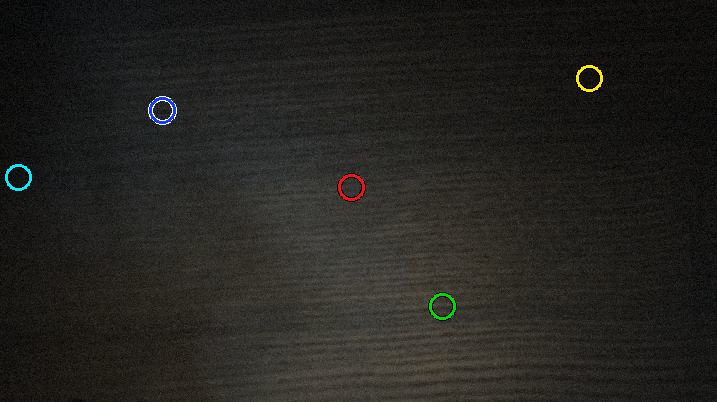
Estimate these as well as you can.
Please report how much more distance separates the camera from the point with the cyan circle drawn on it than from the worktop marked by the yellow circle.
That's about 3.8 centimeters.
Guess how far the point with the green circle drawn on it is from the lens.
It's about 25.7 centimeters away.
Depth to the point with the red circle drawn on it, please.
Depth: 26.2 centimeters.
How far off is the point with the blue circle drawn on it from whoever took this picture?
That's 27.4 centimeters.
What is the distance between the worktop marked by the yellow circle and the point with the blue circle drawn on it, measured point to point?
It's about 13.8 centimeters.
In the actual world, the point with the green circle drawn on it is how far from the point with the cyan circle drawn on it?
My estimate is 14.4 centimeters.
